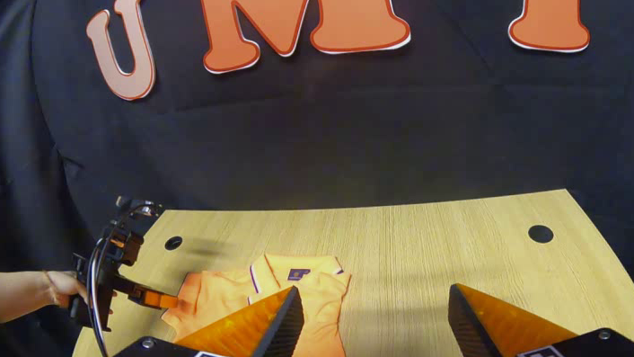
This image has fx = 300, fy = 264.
- less depth (the point at (x=344, y=247) vs the point at (x=528, y=113)): the point at (x=528, y=113)
- less depth (the point at (x=314, y=296) vs the point at (x=462, y=325)): the point at (x=462, y=325)
- less depth (the point at (x=541, y=227) vs the point at (x=411, y=32)): the point at (x=411, y=32)
- estimated 3D distance, the point at (x=344, y=247) to the point at (x=462, y=325): 46.8 cm
- depth at the point at (x=517, y=199): 54.3 cm
- straight-line distance the point at (x=517, y=199) to the point at (x=541, y=227): 11.3 cm
